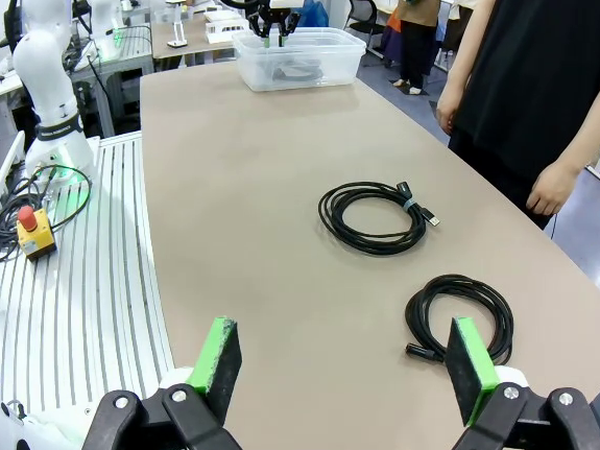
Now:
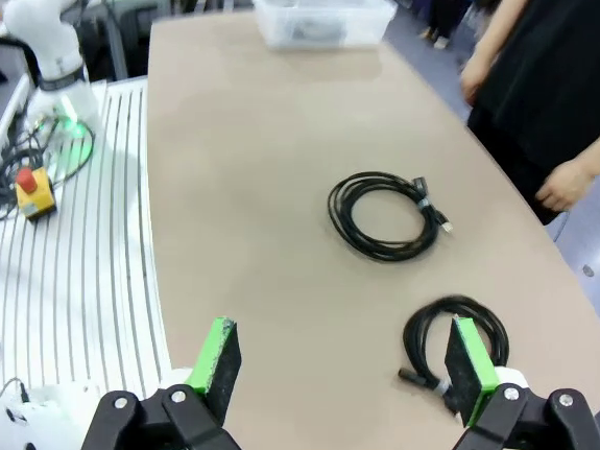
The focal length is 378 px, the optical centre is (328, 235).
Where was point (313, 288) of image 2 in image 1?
[311, 284]
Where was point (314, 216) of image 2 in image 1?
[307, 223]
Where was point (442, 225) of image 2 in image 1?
[429, 220]
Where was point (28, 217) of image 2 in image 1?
[29, 256]
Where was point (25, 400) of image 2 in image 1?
[24, 417]
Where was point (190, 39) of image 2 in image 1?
[177, 89]
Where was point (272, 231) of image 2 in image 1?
[268, 238]
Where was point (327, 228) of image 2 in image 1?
[320, 232]
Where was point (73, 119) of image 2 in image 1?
[70, 168]
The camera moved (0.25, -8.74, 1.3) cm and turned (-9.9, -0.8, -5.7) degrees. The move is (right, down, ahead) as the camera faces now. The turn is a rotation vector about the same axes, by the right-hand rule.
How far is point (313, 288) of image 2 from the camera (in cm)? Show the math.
Match in image 1: (311, 284)
Lens distortion: small
Without the rotation = (311, 284) rotated by (9.9, 0.8, 5.7) degrees = (315, 217)
Parallax in y = 217 - 288 = -71 px
Pixels from centre = 217 - 235 = -18 px
Depth = (focal length · move down - pixels from centre · move ahead) / parallax = (378 · (-8.74) - (-18) · 1.3) / (-71) = (-3303.72 - (-23.4)) / (-71) = -3280.32 / (-71) = 46.2 cm
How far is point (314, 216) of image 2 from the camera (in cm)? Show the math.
Match in image 1: (307, 223)
Lens distortion: small
Without the rotation = (307, 223) rotated by (9.9, 0.8, 5.7) degrees = (317, 155)
Parallax in y = 155 - 216 = -61 px
Pixels from centre = 155 - 235 = -80 px
Depth = (focal length · move down - pixels from centre · move ahead) / parallax = (378 · (-8.74) - (-80) · 1.3) / (-61) = (-3303.72 - (-104)) / (-61) = -3199.72 / (-61) = 52.5 cm
